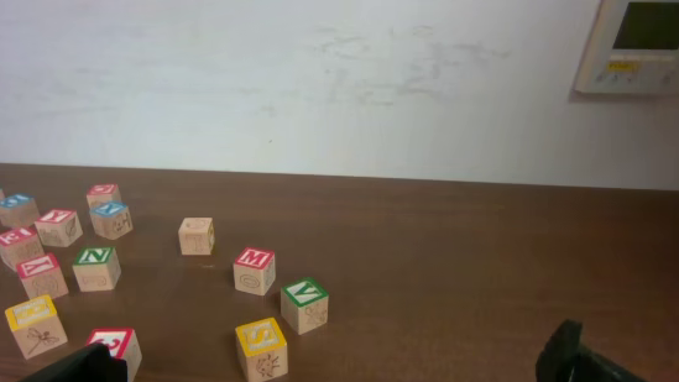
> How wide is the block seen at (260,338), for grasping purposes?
Roughly 34 mm.
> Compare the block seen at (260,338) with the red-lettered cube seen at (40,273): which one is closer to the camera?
The block.
